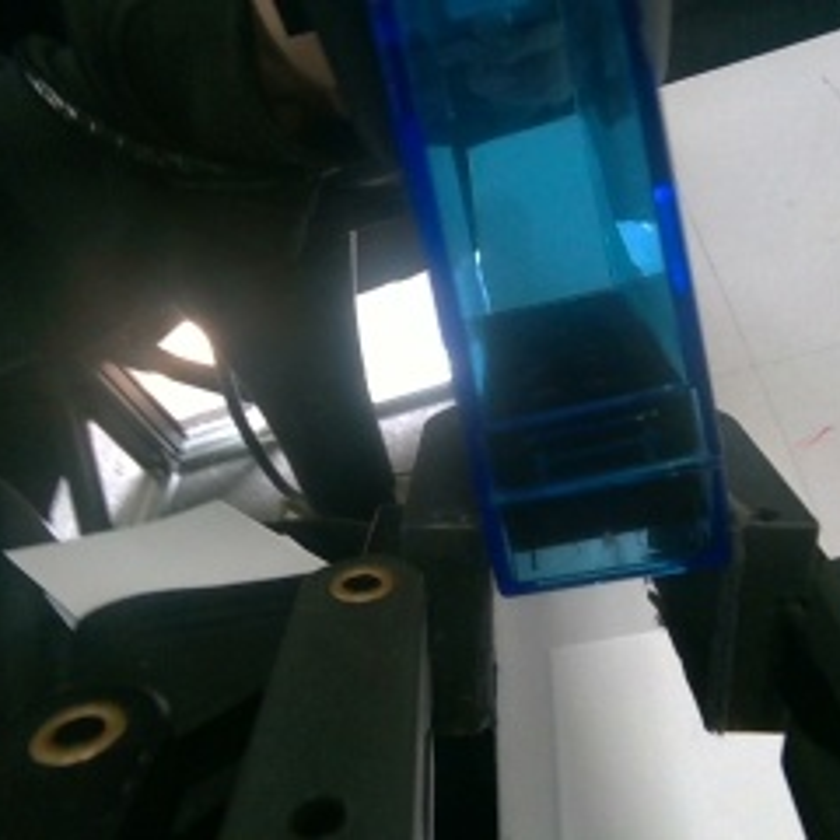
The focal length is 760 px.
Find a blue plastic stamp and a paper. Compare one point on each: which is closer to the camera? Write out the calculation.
Blue plastic stamp: pixel (530, 134), depth ~ 7.8 cm
Paper: pixel (201, 551), depth ~ 29.9 cm
Comparison: 7.8 < 29.9
Closer: blue plastic stamp
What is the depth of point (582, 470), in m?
0.079
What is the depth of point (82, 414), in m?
1.291
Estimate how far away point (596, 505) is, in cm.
8.0
